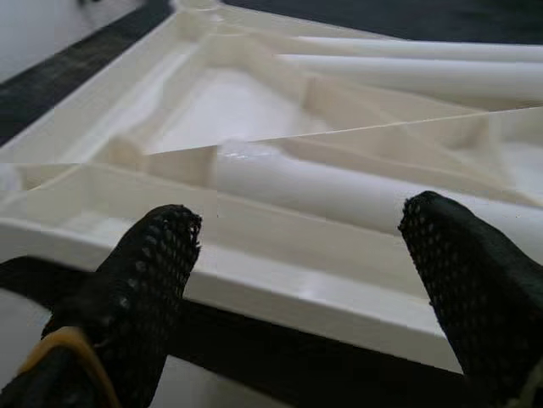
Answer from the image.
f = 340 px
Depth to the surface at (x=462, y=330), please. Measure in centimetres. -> 7.1
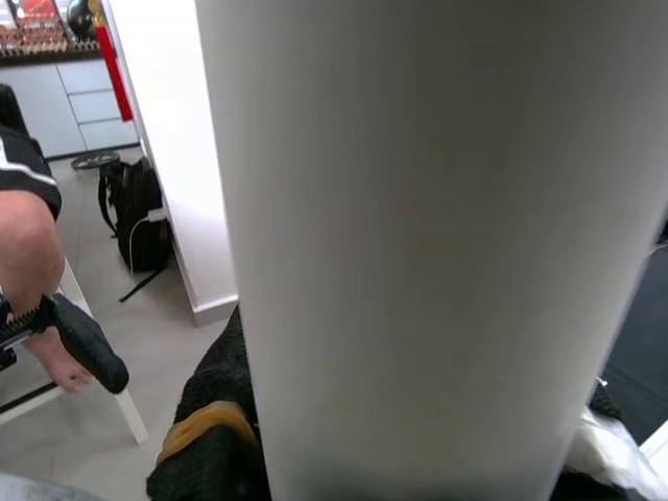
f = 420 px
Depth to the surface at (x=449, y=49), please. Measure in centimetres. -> 4.2
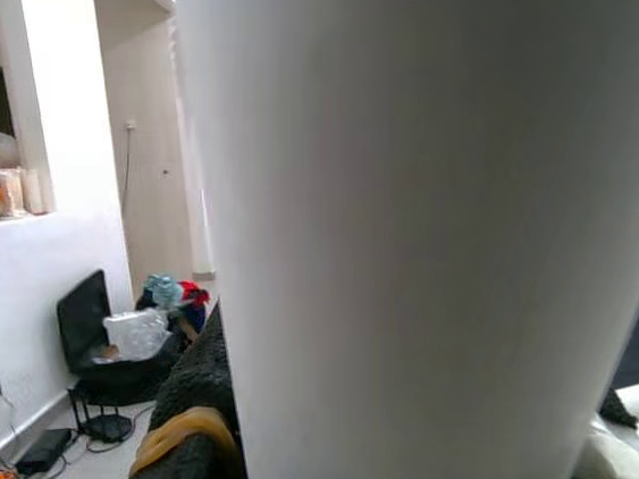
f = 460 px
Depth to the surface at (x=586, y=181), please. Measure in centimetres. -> 4.7
